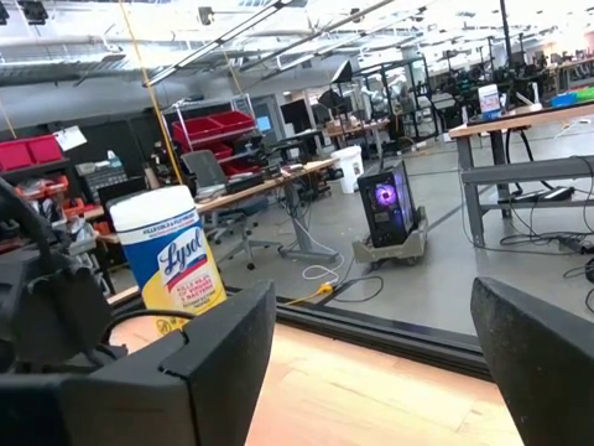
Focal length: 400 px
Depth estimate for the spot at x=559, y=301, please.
1.72m

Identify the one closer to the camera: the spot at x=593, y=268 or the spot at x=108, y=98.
The spot at x=593, y=268

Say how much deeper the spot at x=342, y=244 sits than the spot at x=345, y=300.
0.85m

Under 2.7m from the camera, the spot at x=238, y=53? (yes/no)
No

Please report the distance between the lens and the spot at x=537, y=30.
4.02m

